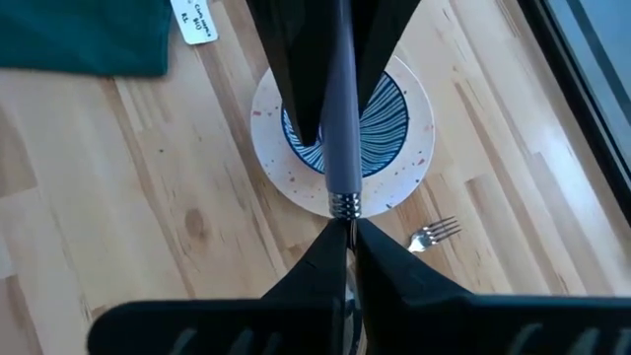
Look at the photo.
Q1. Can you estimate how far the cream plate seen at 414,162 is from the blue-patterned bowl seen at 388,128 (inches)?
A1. approx. 2.5 in

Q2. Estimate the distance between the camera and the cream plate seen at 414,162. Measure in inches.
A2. approx. 14.2 in

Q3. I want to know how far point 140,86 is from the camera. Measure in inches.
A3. approx. 12.9 in

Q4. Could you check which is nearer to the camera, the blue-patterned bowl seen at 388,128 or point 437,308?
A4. point 437,308

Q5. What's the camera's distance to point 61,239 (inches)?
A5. approx. 11.6 in

